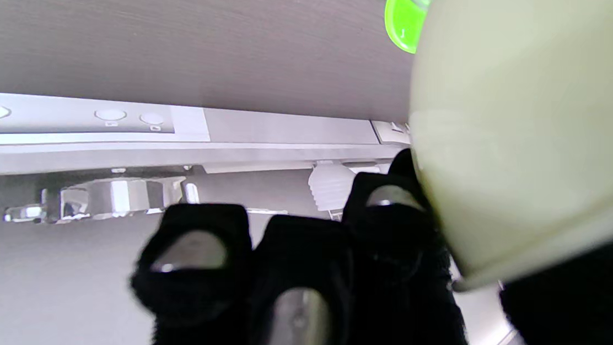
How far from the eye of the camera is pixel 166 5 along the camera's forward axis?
0.857 ft

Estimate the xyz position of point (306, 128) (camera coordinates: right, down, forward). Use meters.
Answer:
(0.002, -0.075, 0.513)

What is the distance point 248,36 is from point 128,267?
0.849 feet

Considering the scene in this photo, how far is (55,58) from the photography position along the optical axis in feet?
0.976

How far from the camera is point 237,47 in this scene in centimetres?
32.7

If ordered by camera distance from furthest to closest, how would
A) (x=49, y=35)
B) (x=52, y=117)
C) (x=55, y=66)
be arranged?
(x=52, y=117) → (x=55, y=66) → (x=49, y=35)

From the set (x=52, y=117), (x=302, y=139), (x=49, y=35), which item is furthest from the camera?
(x=302, y=139)

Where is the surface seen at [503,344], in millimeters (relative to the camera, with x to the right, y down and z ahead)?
(351, 309, 508)

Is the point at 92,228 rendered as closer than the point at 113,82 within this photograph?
Yes

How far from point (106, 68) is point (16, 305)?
0.745 ft

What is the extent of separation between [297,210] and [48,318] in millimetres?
266

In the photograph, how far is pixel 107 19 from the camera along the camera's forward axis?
0.264 m

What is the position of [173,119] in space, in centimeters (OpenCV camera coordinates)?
(-17.3, -7.0, 40.7)

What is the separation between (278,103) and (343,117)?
0.154 meters

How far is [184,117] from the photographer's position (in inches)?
16.35

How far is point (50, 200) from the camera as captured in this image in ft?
1.003

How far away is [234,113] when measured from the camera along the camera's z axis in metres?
0.457

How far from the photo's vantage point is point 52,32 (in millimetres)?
267

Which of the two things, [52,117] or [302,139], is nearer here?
[52,117]

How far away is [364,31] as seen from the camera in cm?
33.8

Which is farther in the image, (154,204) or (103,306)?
(154,204)

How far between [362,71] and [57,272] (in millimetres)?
407

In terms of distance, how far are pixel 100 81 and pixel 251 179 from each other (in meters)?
0.198
